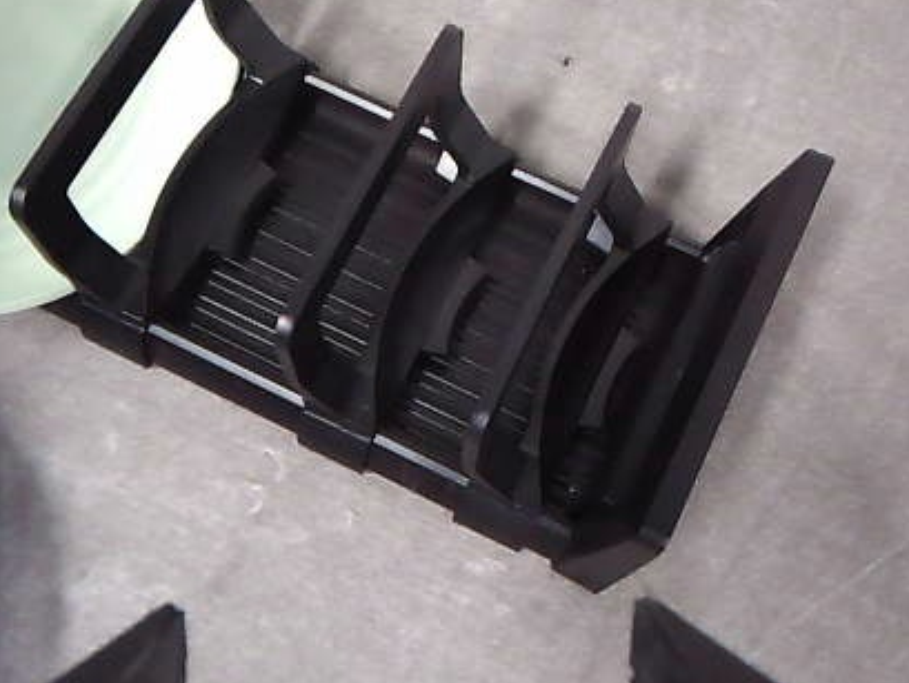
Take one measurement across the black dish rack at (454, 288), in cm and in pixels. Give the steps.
Actual span ≈ 18.6 cm
Edge pixels: (74, 96), (734, 384)
Apparent span = √((734 − 74)² + (384 − 96)²) = 720 px
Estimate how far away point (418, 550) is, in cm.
30.9
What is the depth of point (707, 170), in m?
0.352
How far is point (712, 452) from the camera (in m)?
0.320
